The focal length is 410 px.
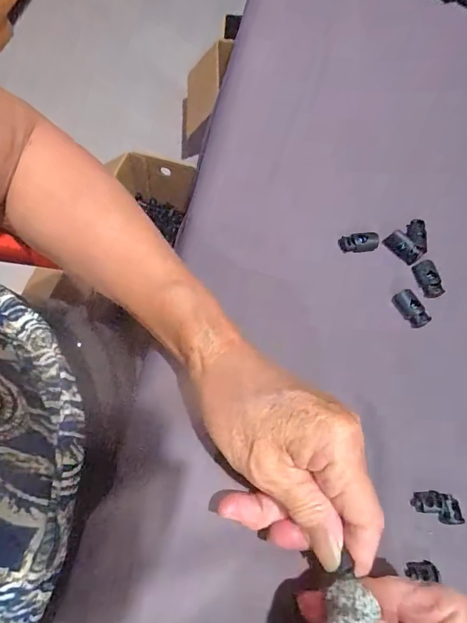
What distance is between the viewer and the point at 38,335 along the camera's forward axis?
0.301 meters

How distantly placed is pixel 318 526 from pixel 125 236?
0.192m

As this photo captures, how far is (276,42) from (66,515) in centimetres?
68.5

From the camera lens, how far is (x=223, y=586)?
216mm

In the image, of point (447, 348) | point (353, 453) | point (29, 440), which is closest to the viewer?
point (353, 453)

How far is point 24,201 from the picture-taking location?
0.879 feet

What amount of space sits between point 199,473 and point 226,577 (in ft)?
0.177

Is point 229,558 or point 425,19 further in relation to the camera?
point 425,19

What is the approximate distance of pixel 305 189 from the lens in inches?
41.42

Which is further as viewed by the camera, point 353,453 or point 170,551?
point 170,551

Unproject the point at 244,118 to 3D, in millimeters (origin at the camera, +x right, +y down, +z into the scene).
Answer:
(23, -411, 876)

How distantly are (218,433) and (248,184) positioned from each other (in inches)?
37.49

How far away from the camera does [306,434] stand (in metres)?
0.189

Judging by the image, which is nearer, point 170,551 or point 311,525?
point 311,525

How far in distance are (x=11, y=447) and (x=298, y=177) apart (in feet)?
3.058

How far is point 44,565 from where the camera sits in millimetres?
229

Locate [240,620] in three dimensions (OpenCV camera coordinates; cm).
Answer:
(0.4, 15.9, 21.1)

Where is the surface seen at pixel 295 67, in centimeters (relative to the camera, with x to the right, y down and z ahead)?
(10.7, -41.9, 70.6)

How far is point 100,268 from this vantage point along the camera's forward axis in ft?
0.871

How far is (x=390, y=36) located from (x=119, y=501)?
2.353 ft

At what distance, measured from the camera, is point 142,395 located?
0.258 m

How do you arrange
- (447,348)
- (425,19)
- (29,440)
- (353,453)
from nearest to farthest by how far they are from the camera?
(353,453)
(29,440)
(425,19)
(447,348)

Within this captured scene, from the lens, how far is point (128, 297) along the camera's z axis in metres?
0.255
